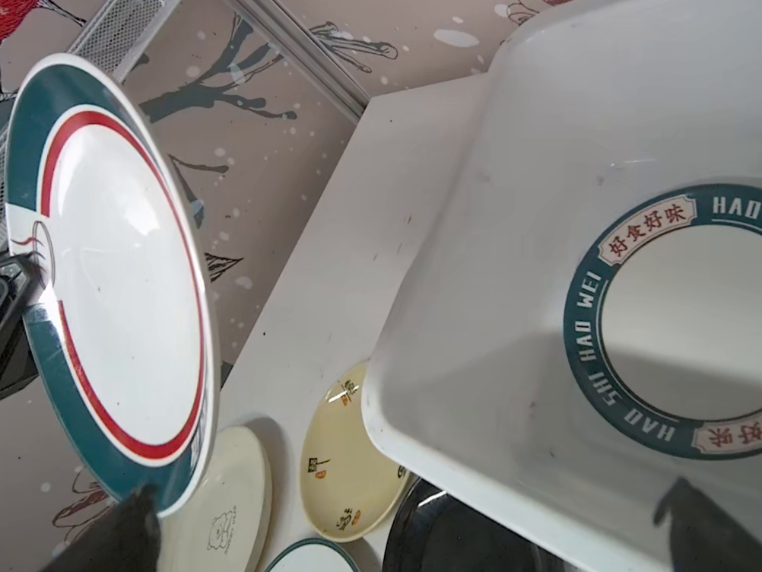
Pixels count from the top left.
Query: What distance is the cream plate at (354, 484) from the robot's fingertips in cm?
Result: 43.1 cm
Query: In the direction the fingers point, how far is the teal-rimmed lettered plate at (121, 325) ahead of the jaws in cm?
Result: 12.5 cm
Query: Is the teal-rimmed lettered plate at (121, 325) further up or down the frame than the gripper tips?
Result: up
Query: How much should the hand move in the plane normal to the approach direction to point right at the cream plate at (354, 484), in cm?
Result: left by 5.4 cm and down by 33.6 cm
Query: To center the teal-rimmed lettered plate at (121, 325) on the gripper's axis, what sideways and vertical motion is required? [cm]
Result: left by 13.0 cm and down by 5.5 cm
